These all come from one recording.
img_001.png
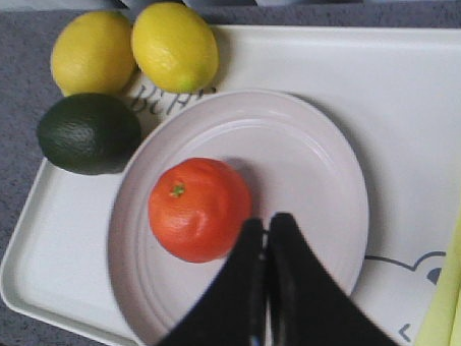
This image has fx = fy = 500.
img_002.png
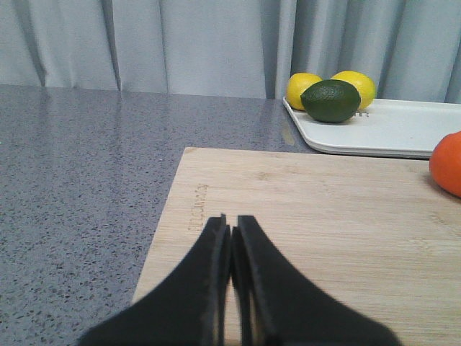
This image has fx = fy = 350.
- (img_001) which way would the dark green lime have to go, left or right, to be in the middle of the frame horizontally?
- Right.
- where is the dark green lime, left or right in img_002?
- Right.
